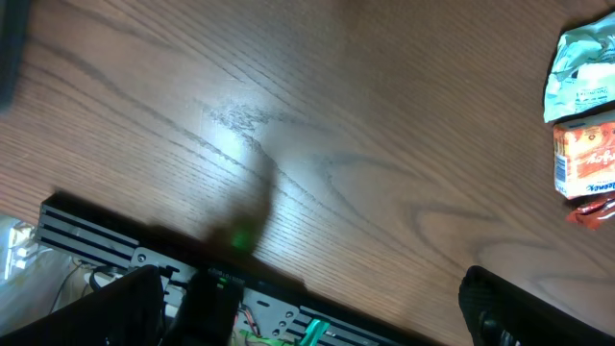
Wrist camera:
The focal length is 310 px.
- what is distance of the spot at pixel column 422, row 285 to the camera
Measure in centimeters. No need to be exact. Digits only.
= 39
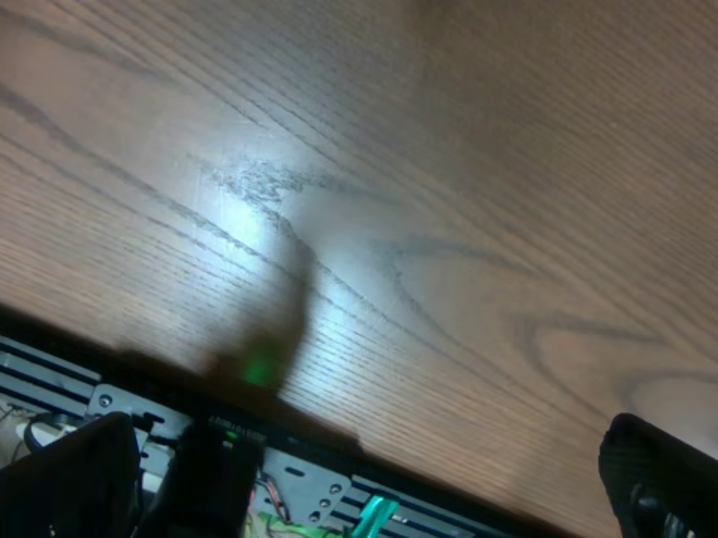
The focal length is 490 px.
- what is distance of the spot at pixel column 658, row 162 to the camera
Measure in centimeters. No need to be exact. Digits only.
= 29
